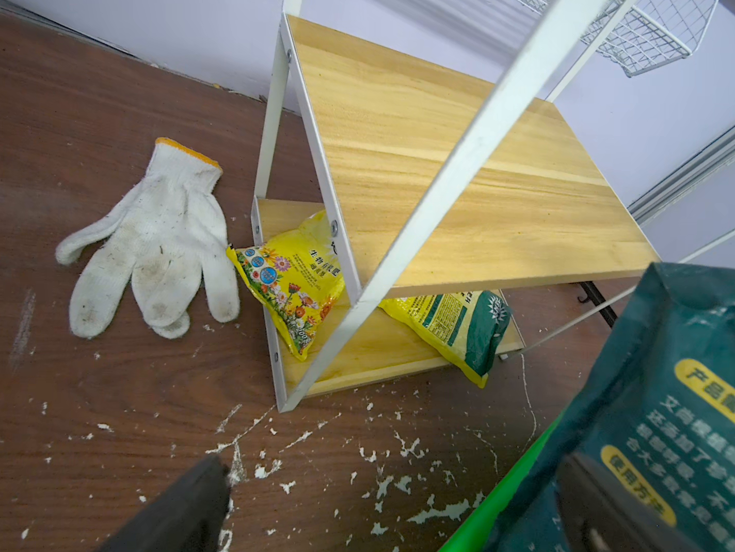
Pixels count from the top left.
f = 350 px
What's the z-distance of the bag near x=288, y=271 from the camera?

30.5 cm

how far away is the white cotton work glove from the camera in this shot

32.3 cm

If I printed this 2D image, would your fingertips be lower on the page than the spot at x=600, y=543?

no

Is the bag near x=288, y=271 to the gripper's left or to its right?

left

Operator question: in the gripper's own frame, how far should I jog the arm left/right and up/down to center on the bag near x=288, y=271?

8.7 cm to the left, 4.6 cm down

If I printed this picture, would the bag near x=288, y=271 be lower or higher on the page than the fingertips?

higher

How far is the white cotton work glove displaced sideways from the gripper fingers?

20.7 cm to the left

